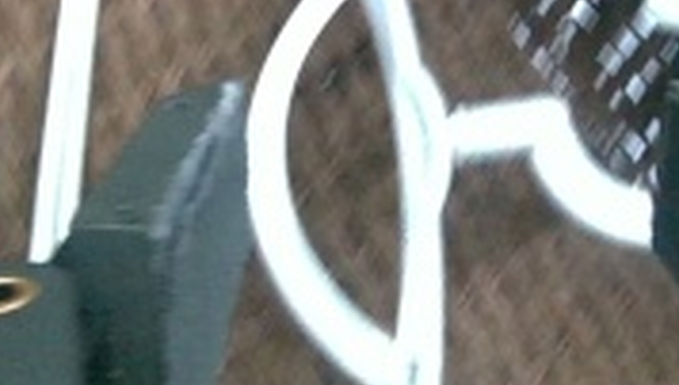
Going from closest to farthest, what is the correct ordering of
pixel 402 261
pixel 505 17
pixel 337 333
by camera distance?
pixel 337 333 → pixel 402 261 → pixel 505 17

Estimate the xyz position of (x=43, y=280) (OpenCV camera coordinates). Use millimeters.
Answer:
(-24, 7, 71)

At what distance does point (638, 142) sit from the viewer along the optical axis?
25.1cm

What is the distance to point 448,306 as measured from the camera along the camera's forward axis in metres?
0.240

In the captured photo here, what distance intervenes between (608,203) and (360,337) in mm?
72

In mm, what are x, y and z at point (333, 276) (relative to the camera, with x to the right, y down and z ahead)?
(-1, 23, 237)

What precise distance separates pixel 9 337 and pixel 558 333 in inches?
7.85

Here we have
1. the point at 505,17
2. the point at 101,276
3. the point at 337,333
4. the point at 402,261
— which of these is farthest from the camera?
the point at 505,17

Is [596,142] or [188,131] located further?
[596,142]

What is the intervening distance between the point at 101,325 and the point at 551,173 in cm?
15.8

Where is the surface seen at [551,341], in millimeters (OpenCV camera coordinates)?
(61, 42, 241)

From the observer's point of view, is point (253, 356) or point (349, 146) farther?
point (349, 146)

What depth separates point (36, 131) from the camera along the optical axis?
23.4 cm

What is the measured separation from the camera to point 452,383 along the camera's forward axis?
9.20 inches

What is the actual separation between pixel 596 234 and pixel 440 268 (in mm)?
50

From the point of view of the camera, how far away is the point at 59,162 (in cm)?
23.0

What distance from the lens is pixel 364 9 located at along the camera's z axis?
0.859ft

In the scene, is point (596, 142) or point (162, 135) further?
point (596, 142)

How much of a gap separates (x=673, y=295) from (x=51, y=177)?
182mm

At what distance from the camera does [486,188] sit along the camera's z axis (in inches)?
9.87

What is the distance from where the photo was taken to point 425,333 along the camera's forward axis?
221mm

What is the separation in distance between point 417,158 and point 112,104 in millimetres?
89

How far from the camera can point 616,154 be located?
255 millimetres
